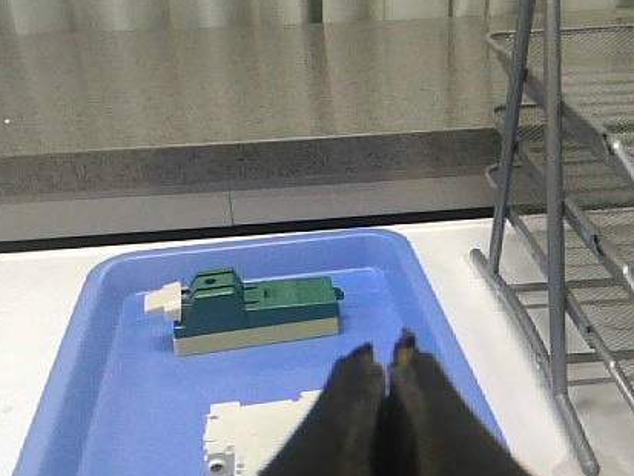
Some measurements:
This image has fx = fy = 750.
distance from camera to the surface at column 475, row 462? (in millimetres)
83 mm.
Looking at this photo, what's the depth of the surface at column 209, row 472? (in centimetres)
40.7 cm.
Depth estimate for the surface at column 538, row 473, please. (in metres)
0.423 m.
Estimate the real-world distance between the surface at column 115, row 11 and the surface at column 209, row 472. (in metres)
0.957 m.
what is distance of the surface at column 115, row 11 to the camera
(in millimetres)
1199 mm.
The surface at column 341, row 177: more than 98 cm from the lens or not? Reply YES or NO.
NO.
